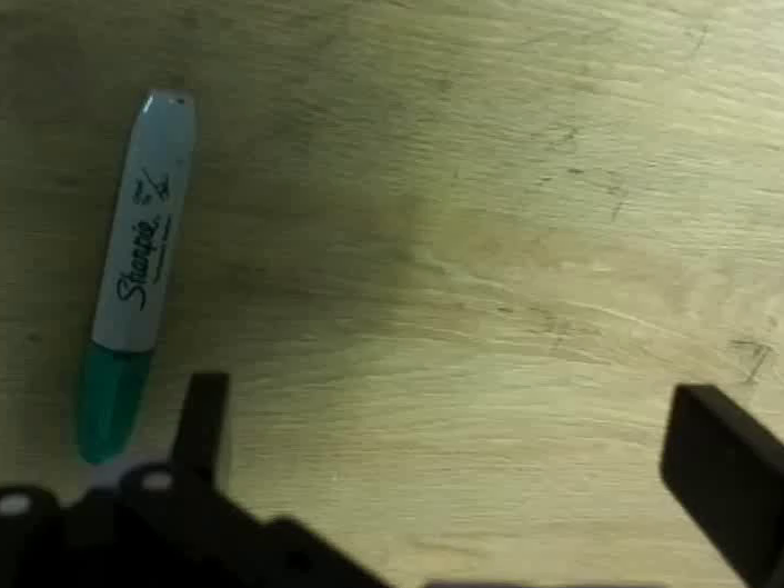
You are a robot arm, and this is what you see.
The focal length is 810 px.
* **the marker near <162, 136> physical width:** 2 cm
